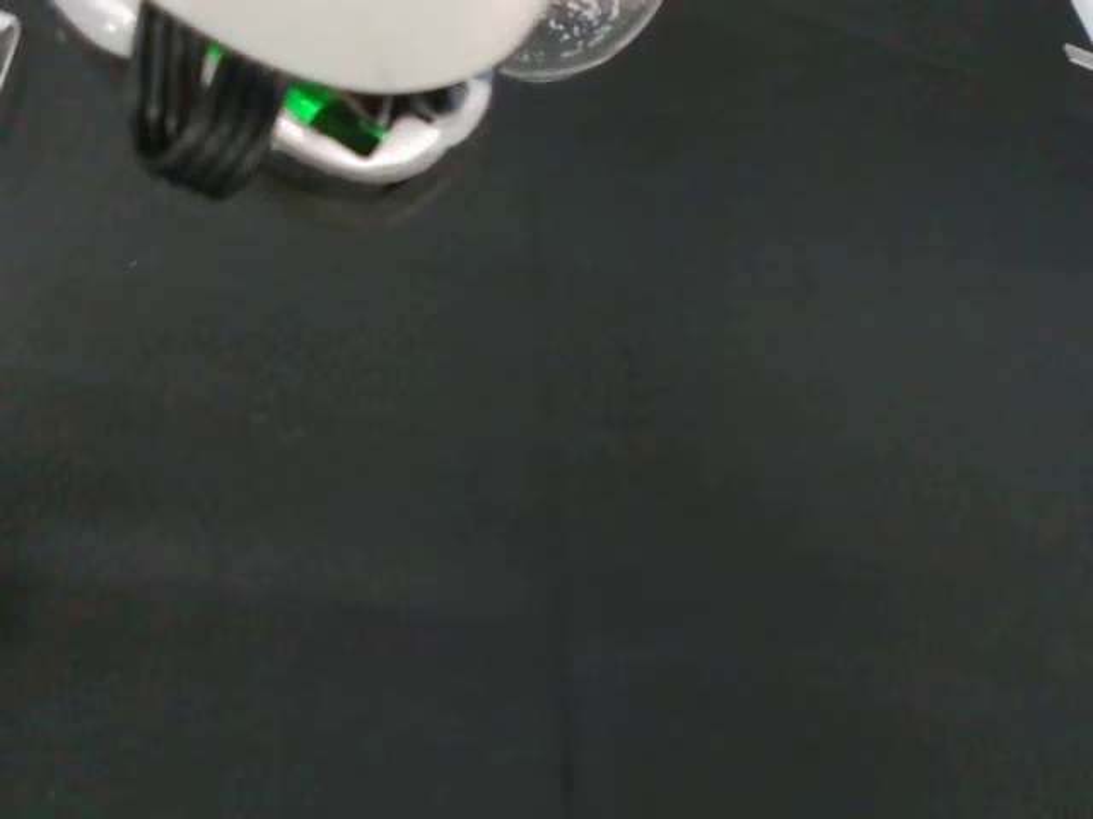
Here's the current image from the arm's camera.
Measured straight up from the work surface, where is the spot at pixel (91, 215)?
0.000 m
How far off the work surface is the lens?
0.322 m
